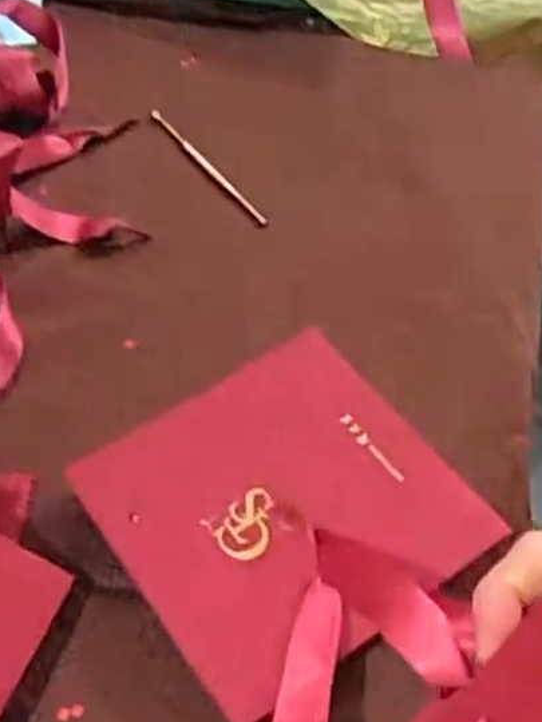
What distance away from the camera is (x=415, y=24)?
57.0 cm

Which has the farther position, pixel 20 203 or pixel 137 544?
pixel 20 203

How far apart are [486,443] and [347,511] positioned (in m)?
0.091

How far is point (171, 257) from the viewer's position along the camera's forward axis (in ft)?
1.552

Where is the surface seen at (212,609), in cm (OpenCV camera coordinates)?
(-2.4, 10.1, 34.2)

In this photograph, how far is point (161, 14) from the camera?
603mm

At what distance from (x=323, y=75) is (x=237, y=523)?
1.163 ft

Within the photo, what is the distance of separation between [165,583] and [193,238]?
205 millimetres

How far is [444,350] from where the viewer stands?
0.437m

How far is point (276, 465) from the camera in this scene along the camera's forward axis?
0.376 metres

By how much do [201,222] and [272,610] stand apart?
230mm

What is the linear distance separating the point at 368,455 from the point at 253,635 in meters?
0.096

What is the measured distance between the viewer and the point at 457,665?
0.246m

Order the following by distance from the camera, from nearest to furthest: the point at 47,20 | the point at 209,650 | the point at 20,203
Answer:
the point at 209,650 → the point at 20,203 → the point at 47,20

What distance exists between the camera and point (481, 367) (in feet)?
1.403

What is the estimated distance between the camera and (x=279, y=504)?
36.5 centimetres

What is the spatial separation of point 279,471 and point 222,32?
0.347 m

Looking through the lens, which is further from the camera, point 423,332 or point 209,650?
point 423,332

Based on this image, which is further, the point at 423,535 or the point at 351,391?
the point at 351,391

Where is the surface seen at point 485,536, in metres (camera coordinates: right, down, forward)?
(0.090, 0.074, 0.349)

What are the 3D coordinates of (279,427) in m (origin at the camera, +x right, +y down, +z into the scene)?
(0.004, 0.031, 0.389)

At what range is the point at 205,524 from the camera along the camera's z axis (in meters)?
0.362

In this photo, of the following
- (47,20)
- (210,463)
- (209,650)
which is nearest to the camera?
(209,650)
